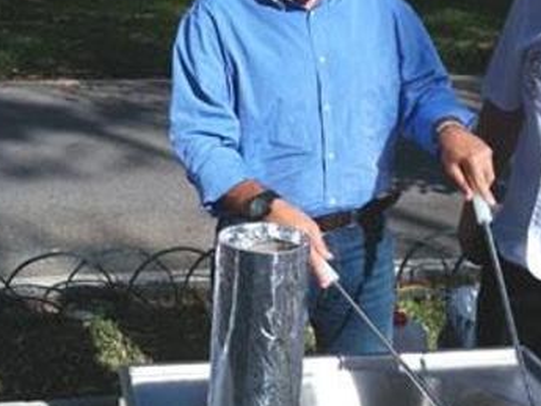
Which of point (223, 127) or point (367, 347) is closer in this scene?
point (223, 127)

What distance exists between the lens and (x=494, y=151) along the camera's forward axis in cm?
256

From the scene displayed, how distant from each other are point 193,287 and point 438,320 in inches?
41.5

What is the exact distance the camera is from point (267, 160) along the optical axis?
2350 mm

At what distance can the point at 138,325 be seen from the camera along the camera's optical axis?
4244 millimetres

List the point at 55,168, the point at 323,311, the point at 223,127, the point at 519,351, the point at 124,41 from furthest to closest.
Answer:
the point at 124,41
the point at 55,168
the point at 323,311
the point at 223,127
the point at 519,351

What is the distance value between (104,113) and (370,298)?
17.9 feet

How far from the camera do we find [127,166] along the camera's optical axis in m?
6.57

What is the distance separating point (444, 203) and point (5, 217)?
2447 millimetres

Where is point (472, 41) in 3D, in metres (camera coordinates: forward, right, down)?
(10.92, 2.08, -1.66)

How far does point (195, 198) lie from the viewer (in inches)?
237

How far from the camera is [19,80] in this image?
28.5 feet

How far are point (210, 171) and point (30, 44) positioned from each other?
8349 millimetres

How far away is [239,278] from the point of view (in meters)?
0.98

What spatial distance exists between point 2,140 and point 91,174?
96cm

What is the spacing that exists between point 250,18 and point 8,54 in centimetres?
758

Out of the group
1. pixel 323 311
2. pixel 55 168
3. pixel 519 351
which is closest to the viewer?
pixel 519 351

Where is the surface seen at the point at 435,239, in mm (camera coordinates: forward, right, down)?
(5378, 830, 181)

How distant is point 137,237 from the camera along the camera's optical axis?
5376 millimetres

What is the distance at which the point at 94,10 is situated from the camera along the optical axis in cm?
1234

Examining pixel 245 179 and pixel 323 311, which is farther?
pixel 323 311

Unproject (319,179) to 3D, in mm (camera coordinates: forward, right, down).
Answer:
(2389, 109, -53)

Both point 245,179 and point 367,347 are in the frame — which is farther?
point 367,347
